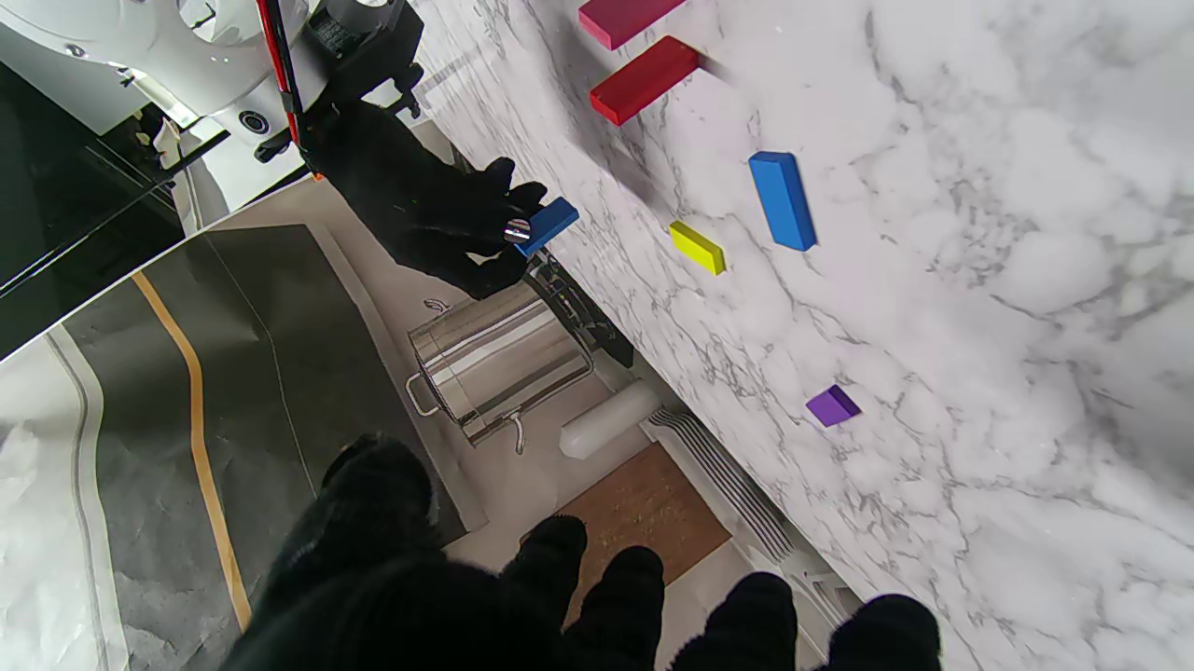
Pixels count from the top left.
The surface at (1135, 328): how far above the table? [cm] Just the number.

0.0

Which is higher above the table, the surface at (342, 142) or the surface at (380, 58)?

surface at (342, 142)

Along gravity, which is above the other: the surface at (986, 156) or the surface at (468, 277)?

surface at (468, 277)

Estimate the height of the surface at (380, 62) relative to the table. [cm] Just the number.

10.0

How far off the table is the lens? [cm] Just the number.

12.8

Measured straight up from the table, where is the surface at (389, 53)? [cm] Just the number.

9.4

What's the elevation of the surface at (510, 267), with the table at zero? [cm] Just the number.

10.5

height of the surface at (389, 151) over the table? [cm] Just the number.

12.3

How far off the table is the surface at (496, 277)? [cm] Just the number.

11.6

